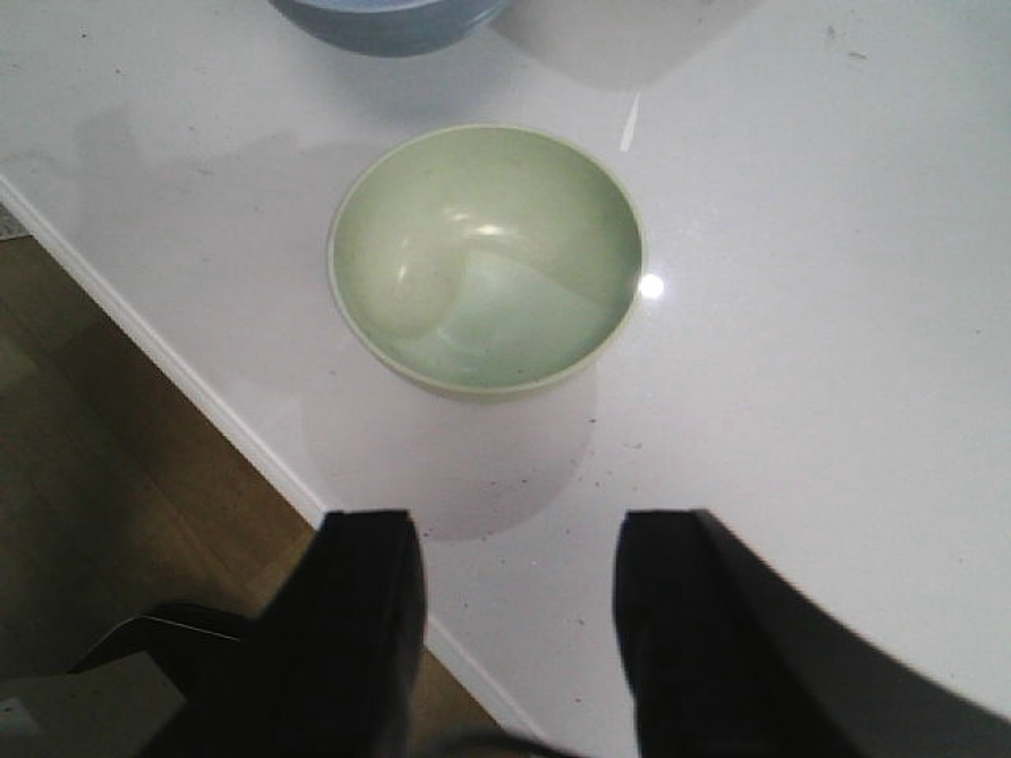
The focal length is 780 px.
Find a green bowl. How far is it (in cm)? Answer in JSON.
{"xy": [485, 245], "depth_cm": 37.7}
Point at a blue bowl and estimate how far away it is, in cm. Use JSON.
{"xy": [373, 27], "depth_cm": 29.8}
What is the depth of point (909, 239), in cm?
40.5
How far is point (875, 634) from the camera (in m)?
0.32
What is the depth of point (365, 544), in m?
0.10
